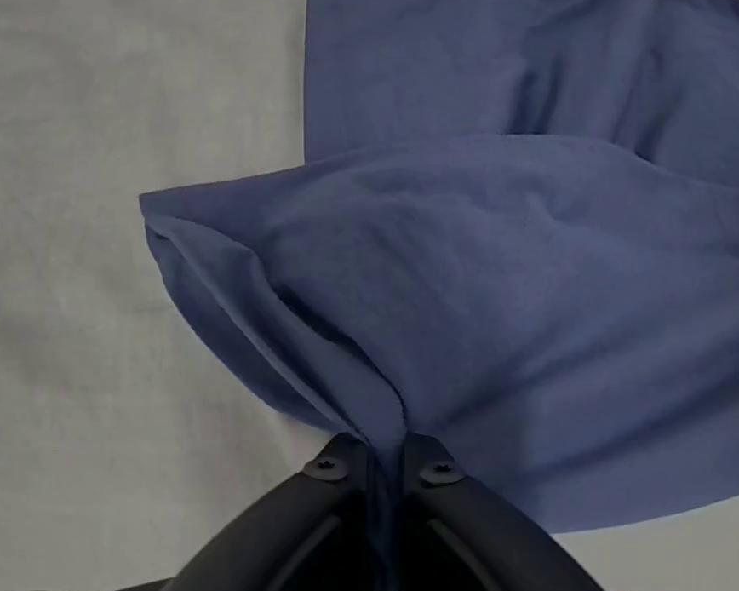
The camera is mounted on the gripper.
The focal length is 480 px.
the surface at column 217, row 231 to the surface at column 694, row 129 straight line: 24 cm.
estimated depth of the surface at column 217, row 231: 17 cm.
depth reading for the surface at column 687, row 451: 15 cm.
camera depth of the surface at column 31, row 23: 24 cm.
the surface at column 209, row 163 camera depth: 20 cm.
camera depth of the surface at column 170, row 401: 16 cm.
